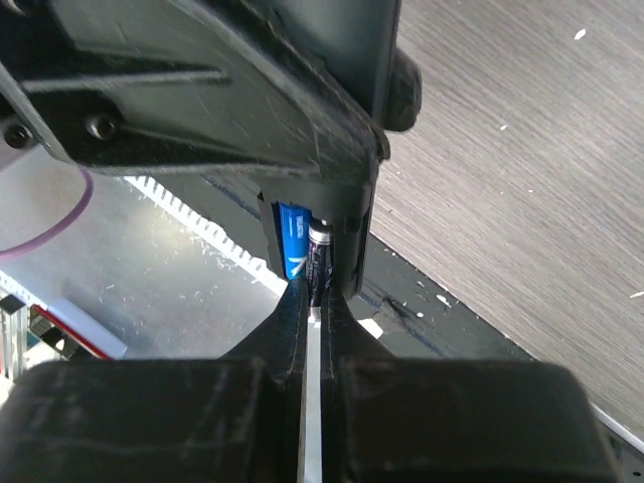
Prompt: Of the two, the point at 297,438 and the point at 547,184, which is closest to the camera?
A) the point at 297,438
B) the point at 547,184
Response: A)

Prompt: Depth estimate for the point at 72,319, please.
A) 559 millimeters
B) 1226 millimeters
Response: A)

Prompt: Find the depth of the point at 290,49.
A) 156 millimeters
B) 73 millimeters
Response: B)

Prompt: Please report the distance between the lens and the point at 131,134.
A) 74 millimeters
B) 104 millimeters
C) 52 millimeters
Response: B)

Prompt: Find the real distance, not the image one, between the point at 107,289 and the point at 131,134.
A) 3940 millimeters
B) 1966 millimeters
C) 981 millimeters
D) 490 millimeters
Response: D)

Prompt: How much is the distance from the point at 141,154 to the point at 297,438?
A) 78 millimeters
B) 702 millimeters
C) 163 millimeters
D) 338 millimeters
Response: A)

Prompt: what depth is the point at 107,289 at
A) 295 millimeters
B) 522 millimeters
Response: B)

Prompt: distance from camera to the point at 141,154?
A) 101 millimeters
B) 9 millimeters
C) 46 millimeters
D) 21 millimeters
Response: A)

